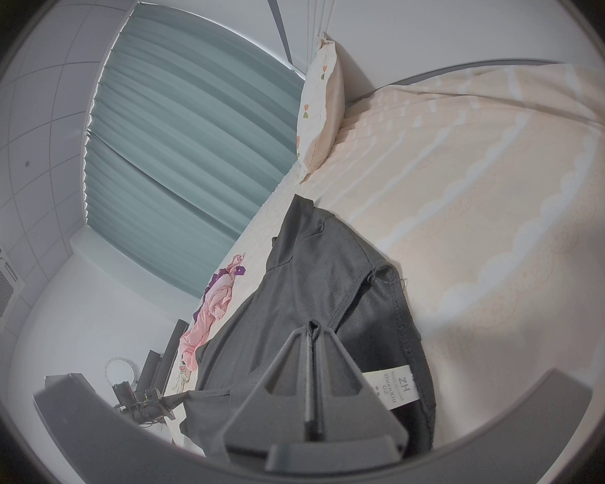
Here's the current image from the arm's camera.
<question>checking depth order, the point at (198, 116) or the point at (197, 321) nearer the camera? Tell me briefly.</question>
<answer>Closer: the point at (197, 321)</answer>
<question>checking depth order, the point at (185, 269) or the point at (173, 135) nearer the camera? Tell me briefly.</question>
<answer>Closer: the point at (173, 135)</answer>
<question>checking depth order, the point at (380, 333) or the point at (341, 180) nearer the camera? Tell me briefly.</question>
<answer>Closer: the point at (380, 333)</answer>
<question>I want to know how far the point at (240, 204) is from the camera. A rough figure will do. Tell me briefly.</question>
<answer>Depth: 161 cm.</answer>
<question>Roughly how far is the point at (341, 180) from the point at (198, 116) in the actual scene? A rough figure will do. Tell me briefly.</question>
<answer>About 159 cm apart.</answer>
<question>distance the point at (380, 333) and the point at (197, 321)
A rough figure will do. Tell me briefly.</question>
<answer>That's roughly 67 cm.</answer>
